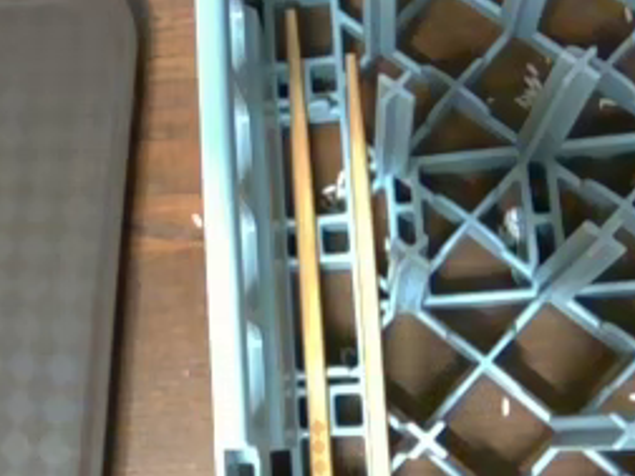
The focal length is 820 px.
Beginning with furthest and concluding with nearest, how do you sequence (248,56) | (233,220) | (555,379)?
(555,379) > (248,56) > (233,220)

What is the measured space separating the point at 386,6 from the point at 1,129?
182mm

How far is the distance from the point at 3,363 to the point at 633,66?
0.931ft

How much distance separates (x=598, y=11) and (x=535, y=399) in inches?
6.23

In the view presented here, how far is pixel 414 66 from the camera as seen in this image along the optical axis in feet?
1.122

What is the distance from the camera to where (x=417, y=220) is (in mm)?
327

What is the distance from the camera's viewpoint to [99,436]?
0.327 metres

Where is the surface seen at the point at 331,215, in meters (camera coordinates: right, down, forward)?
(0.004, -0.009, 0.329)

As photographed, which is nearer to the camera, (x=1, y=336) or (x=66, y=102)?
(x=1, y=336)

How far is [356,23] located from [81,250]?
150mm

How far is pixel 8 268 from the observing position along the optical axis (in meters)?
0.351

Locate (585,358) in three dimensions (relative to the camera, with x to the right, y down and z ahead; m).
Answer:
(0.098, 0.046, 0.323)

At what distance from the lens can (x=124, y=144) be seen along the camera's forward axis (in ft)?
1.173

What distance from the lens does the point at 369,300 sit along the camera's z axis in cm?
31.3

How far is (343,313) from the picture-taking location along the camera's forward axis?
332 millimetres

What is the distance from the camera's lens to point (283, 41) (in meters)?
0.358

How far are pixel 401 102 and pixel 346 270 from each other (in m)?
0.092

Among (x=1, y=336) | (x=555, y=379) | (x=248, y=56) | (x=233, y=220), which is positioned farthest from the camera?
(x=1, y=336)

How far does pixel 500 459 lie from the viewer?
317mm

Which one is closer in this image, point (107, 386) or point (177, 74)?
point (107, 386)

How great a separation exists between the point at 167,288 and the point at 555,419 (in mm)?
159

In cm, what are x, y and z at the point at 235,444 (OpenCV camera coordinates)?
(-2.3, 5.9, 22.9)

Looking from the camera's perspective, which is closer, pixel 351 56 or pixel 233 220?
pixel 233 220
